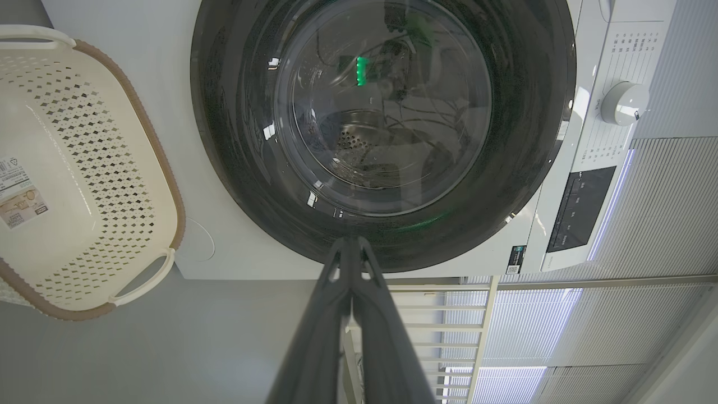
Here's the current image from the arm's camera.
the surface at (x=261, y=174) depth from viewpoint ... 37.8 centimeters
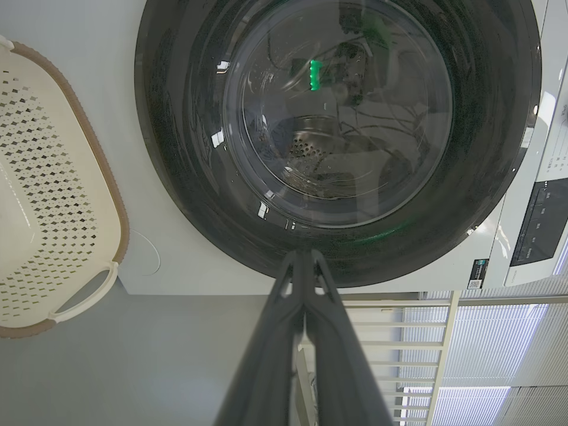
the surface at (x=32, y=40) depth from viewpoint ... 35.7 centimeters
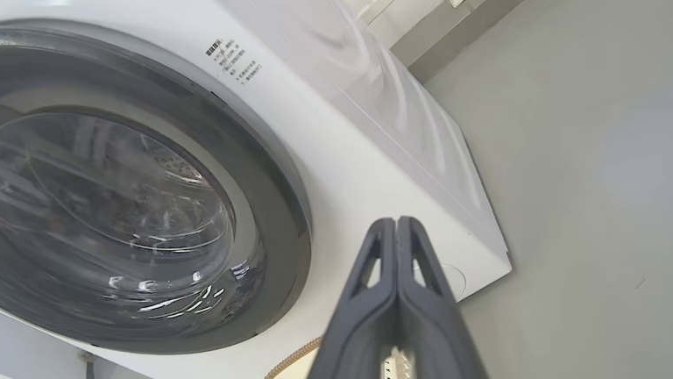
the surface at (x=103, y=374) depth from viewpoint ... 165.1 centimeters
